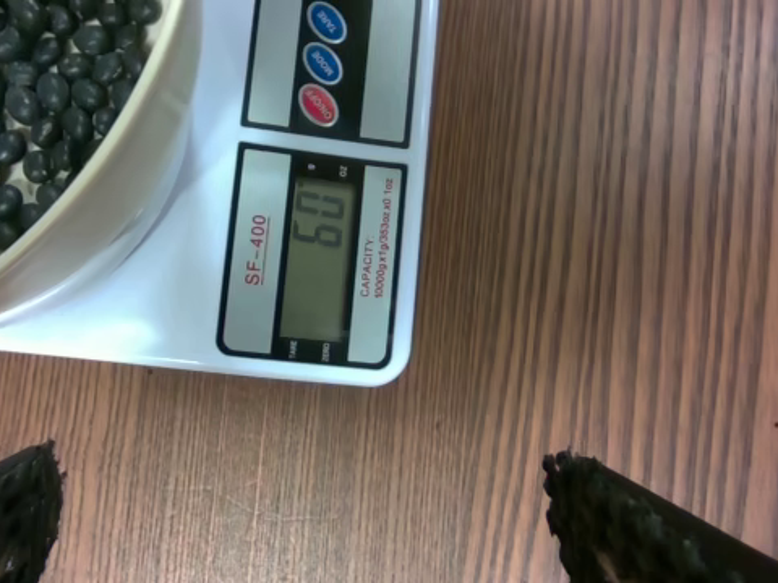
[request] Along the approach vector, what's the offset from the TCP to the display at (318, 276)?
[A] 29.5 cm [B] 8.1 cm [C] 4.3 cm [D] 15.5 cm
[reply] [B]
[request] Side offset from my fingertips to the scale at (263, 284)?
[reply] 1.7 cm left.
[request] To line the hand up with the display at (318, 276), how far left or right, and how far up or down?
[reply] 0.1 cm right / 0.4 cm up.
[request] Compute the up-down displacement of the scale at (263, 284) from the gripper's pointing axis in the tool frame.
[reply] 0.2 cm up.
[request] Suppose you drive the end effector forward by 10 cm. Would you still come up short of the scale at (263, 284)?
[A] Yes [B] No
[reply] [B]
